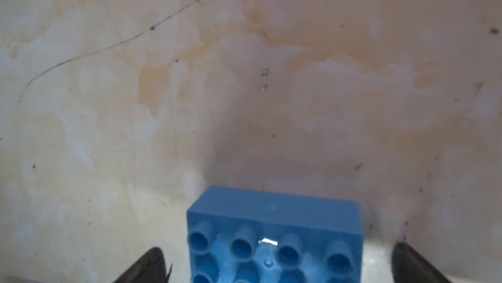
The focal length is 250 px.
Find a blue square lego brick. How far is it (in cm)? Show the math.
Position in the image: (276, 248)
Endpoints: (188, 245), (361, 263)
Apparent size = sqrt((361 - 188)**2 + (263 - 245)**2) = 174 px
True size ~ 6.1 cm
Distance from the camera = focal length * true size / apparent size = 250 * 6.1 / 174 = 8.8 cm
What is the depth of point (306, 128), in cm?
9.7
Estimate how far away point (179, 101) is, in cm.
10.6
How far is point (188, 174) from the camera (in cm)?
11.2
